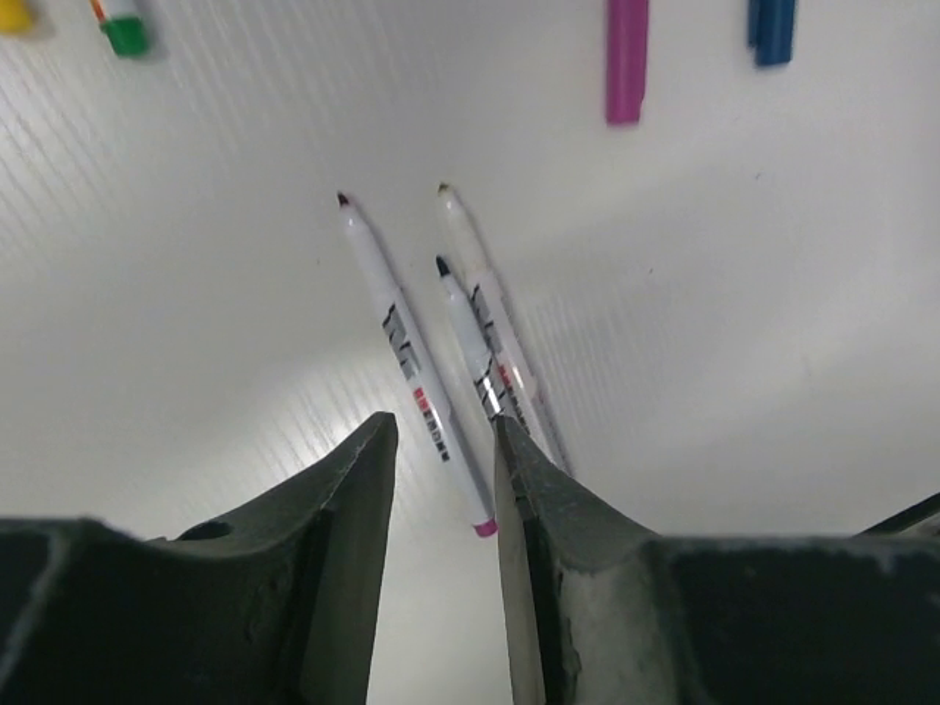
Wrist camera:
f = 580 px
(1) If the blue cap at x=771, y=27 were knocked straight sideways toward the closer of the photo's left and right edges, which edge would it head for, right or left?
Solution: right
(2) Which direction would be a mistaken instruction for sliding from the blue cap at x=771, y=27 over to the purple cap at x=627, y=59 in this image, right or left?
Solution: right
